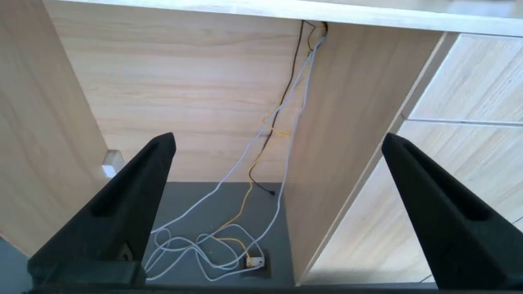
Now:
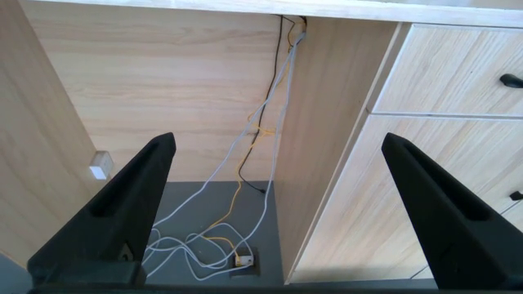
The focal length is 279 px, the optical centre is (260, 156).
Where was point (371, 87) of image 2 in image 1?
[408, 94]
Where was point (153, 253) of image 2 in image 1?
[164, 253]
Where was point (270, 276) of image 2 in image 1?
[280, 277]
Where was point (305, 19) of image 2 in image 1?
[325, 23]
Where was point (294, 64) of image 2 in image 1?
[312, 68]
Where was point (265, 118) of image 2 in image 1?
[280, 119]
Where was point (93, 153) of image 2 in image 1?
[105, 151]
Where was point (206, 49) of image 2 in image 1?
[225, 51]
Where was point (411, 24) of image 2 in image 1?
[459, 33]
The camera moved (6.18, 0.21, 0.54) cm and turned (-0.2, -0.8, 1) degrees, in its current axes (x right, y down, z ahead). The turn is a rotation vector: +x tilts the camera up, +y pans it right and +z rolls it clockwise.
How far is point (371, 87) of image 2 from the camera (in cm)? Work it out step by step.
Same point in image 1: (408, 94)
Lens distortion: small
With the camera's turn undone = (408, 94) rotated by (0.2, 0.8, -1) degrees = (412, 90)
Disparity in x = 412 - 371 = 41 px
Pixels from centre = 412 - 260 = 152 px
Depth = (focal length * move right - pixels from centre * move ahead) / disparity = (279 * 6.18 - 152 * 0.54) / 41 = (1724.22 - 82.08) / 41 = 1642.14 / 41 = 40.1 cm
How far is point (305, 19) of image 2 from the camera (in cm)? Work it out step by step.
Same point in image 1: (325, 23)
Lens distortion: small
With the camera's turn undone = (325, 23) rotated by (0.2, 0.8, -1) degrees = (327, 20)
Disparity in x = 327 - 305 = 22 px
Pixels from centre = 327 - 260 = 67 px
Depth = (focal length * move right - pixels from centre * move ahead) / disparity = (279 * 6.18 - 67 * 0.54) / 22 = (1724.22 - 36.18) / 22 = 1688.04 / 22 = 76.7 cm
